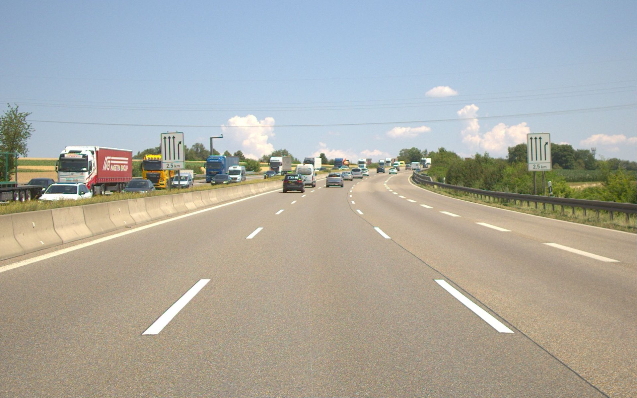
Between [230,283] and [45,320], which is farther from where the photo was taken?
[230,283]

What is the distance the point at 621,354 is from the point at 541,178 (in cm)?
6352

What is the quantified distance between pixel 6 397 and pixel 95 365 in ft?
4.77

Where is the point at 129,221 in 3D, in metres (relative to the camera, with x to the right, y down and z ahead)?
(-5.58, 0.78, 33.89)

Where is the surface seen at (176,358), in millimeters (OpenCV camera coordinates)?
(-1208, 1399, 9817)

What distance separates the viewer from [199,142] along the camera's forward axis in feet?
202

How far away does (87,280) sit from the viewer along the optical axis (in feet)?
56.1

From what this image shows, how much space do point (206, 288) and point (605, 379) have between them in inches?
315

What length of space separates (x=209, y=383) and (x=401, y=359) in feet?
6.43

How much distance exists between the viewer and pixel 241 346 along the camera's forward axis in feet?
34.5

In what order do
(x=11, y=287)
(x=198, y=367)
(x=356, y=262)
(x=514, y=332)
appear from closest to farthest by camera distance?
1. (x=198, y=367)
2. (x=514, y=332)
3. (x=11, y=287)
4. (x=356, y=262)

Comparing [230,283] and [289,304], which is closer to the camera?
[289,304]

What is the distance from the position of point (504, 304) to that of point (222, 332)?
14.1ft

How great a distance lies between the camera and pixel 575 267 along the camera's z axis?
20.1 m

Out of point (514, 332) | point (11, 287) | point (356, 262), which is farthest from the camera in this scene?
point (356, 262)

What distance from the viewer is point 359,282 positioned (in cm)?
1702

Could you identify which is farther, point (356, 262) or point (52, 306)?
point (356, 262)

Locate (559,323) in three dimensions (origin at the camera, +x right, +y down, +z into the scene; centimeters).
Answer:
(265, 140, 1241)

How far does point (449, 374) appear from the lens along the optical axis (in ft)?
29.8

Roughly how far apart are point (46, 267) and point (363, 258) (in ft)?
19.9

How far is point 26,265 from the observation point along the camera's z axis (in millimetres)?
19785

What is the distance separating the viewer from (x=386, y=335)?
37.1 feet

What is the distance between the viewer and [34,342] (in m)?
10.7
